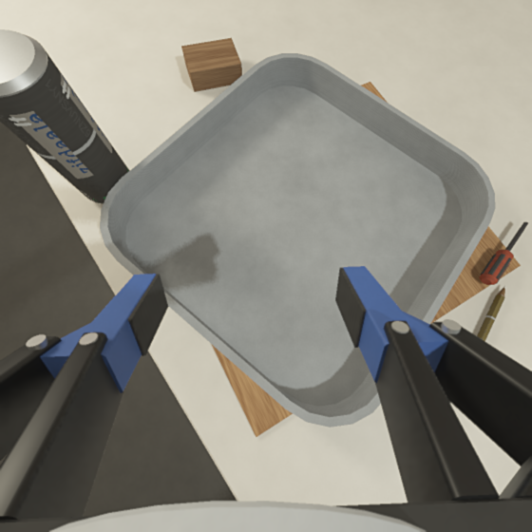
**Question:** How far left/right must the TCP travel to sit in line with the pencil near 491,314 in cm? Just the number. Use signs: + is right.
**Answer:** +24.0

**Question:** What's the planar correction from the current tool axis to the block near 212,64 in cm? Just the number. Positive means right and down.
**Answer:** [-5.0, -11.8]

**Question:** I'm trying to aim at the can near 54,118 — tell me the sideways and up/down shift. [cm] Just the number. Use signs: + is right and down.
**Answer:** [-13.6, -6.4]

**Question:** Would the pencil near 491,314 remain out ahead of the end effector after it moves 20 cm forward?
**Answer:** no

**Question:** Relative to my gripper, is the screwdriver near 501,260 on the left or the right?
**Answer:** right

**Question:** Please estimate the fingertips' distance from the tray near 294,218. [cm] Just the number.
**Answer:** 18.2

